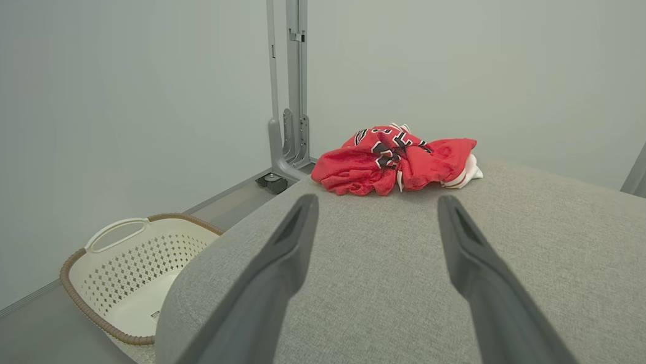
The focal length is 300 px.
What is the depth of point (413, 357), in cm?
22.9
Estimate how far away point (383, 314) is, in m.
0.256
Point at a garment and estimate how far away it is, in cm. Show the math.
Position in the image: (383, 159)
Endpoints: (315, 166), (470, 151)
Size in the image = sqrt((470 - 315)^2 + (166 - 151)^2) = 156 px
True size: about 22.9 cm
Depth = focal length * true size / size in the image = 300 * 22.9 / 156 = 44.0 cm
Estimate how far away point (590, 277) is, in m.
0.290
